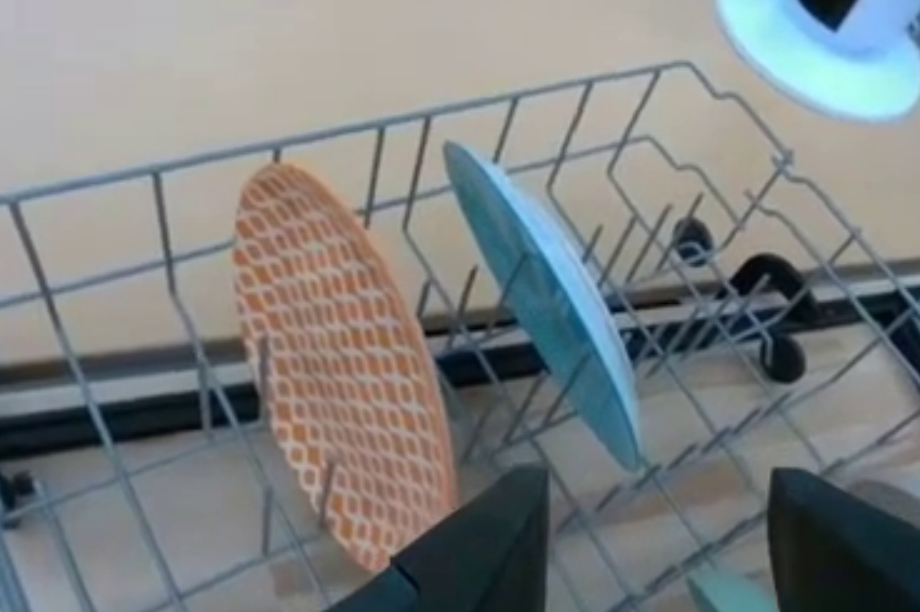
In this image, is the orange-red patterned plate at (343, 398) less than 19 centimeters from the tips of the fingers?
(A) Yes (B) No
B
